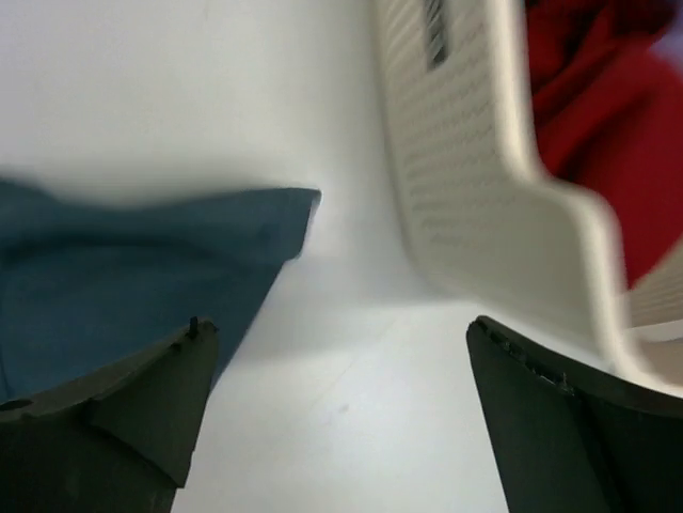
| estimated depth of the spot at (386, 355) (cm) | 32 |
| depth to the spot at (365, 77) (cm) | 30 |
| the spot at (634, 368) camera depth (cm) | 14 |
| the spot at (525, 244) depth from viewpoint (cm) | 17 |
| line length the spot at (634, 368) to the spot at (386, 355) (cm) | 20 |
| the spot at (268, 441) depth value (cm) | 31 |
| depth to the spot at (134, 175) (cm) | 27 |
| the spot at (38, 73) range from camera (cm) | 25 |
